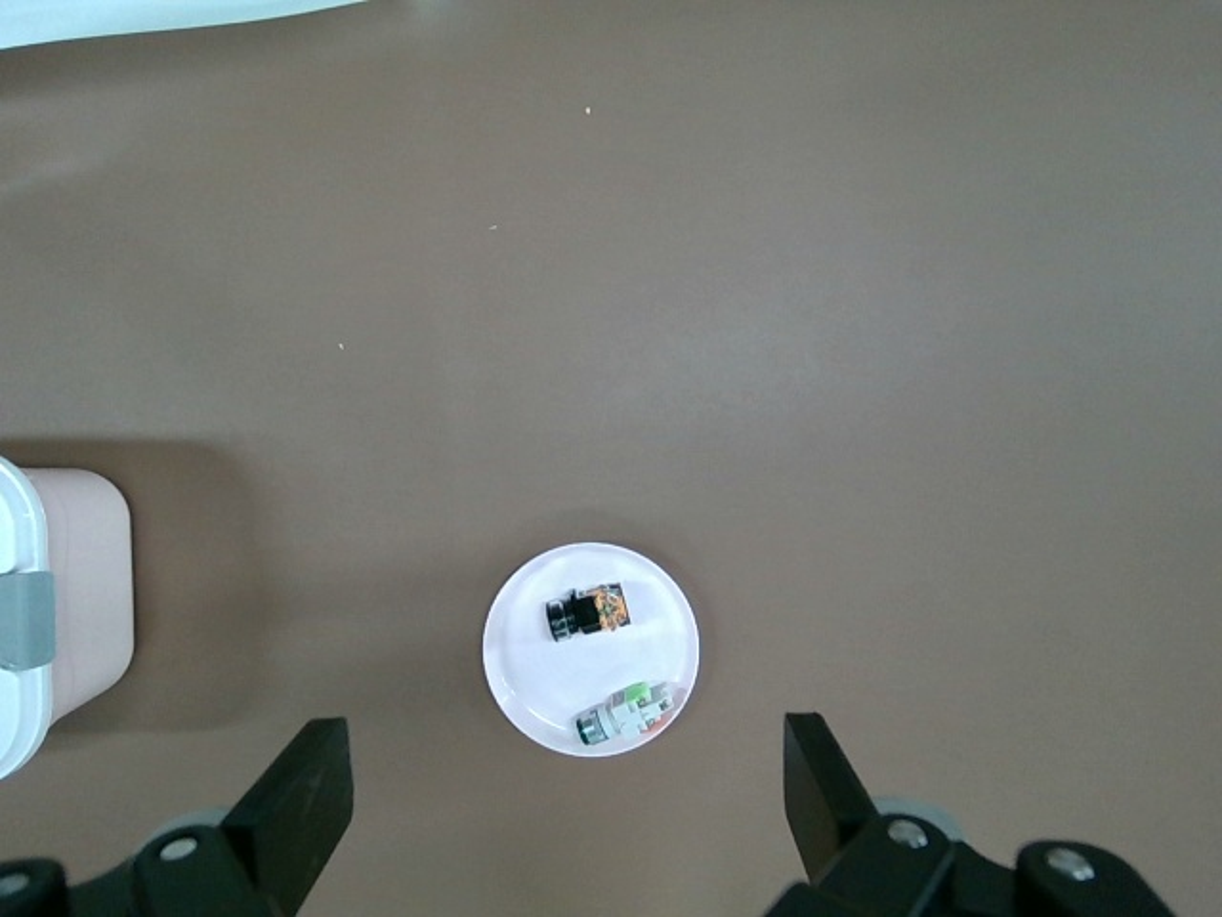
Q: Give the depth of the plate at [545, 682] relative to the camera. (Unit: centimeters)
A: 64.3
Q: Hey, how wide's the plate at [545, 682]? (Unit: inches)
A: 7.2
